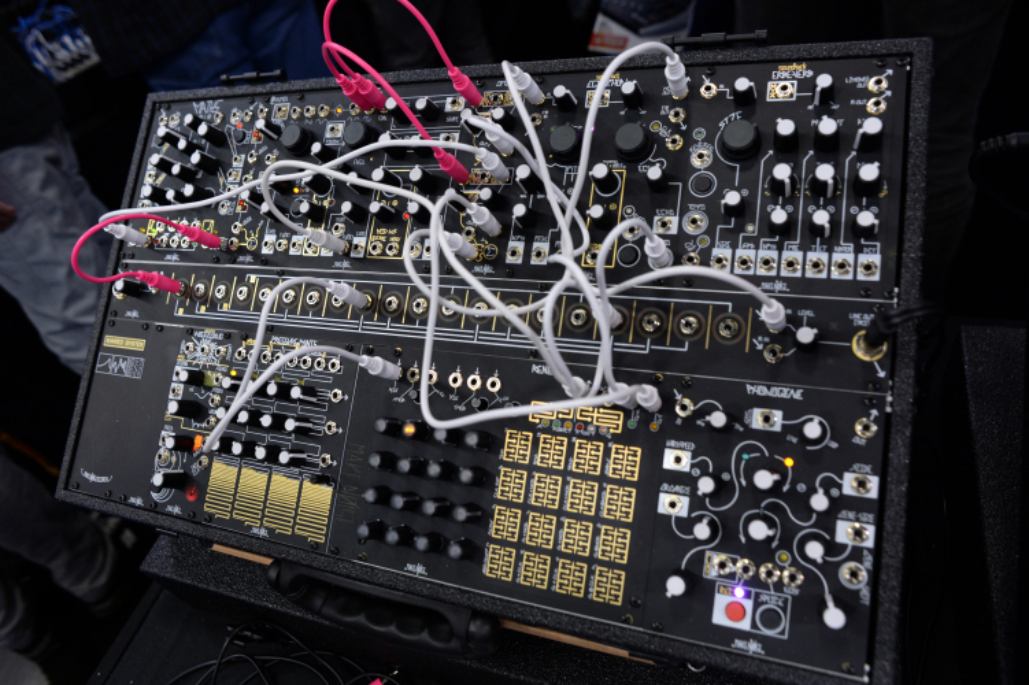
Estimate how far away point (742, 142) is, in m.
0.35
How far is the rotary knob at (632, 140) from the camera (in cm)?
38.2
